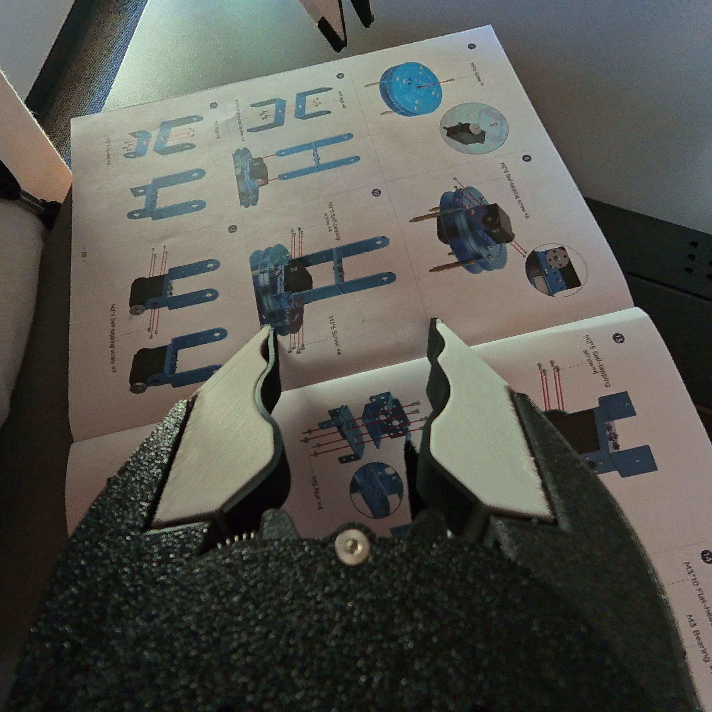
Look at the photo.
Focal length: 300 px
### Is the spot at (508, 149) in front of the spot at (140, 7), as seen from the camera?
yes

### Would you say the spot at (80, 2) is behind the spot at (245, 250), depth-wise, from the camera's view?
yes

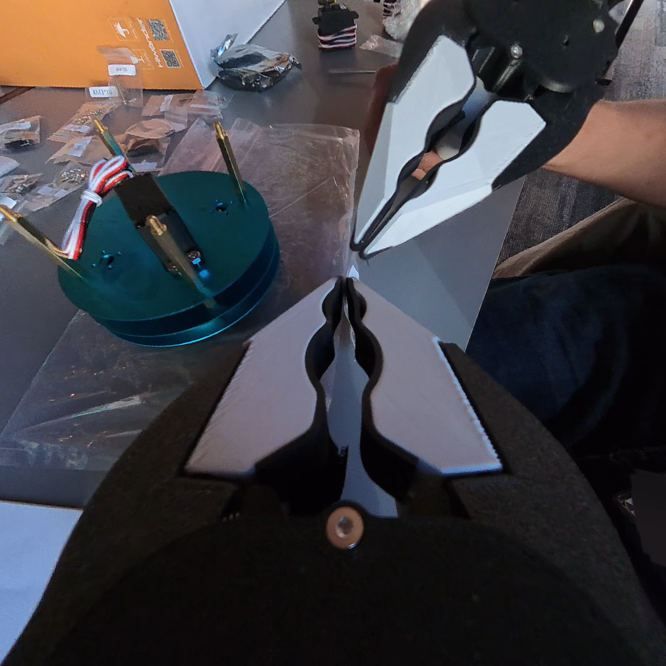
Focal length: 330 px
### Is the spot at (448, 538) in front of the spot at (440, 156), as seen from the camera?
yes

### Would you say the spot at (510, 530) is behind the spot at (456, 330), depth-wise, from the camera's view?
no

